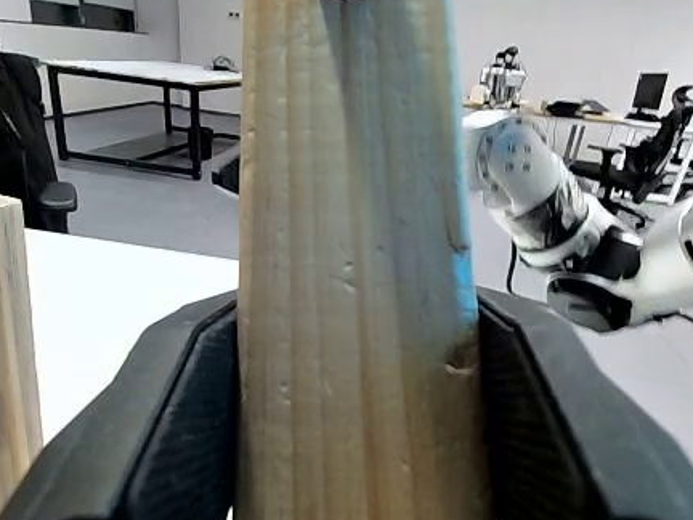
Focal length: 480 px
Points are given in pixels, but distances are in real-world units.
Prompt: Next, the distance between the spot at x=405, y=198 and the spot at x=321, y=384. Roughly is fine.
Response: about 3 centimetres

Prompt: Next, the distance between the spot at x=24, y=333 and the spot at x=449, y=89. Roughly is fine.
Response: about 23 centimetres

Prompt: Next, the distance between the spot at x=446, y=12 and the spot at x=510, y=402. Roughly is fine.
Response: about 7 centimetres

Prompt: I'm trying to tell which is farther from the camera, the spot at x=24, y=333 or the spot at x=321, y=384.
Response: the spot at x=24, y=333

Prompt: Depth estimate for the spot at x=449, y=89, please. Roughly is fine.
Response: about 9 centimetres

Prompt: distance from camera to the spot at x=446, y=12? Roughly is fine.
Response: about 9 centimetres

Prompt: Determine whether the spot at x=405, y=198 is positioned at a distance of less than 20 centimetres from the camera.
Response: yes

